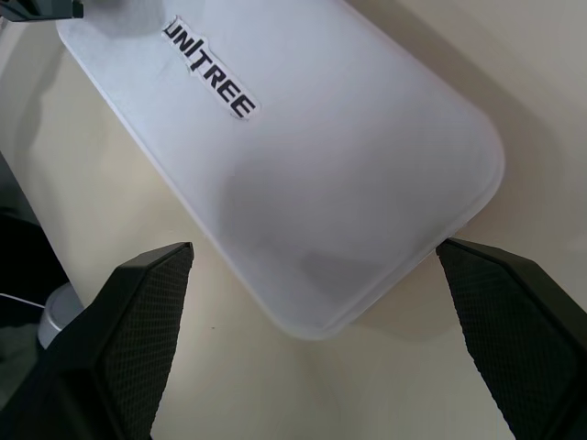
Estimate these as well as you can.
1. Distance of pixel (576, 111) relative to pixel (570, 115), in mm?
2 mm
2. Distance of pixel (281, 181) relative to pixel (334, 300), in mm?
38 mm
3. Distance of pixel (326, 397) relative to pixel (110, 152), in mm?
167 mm
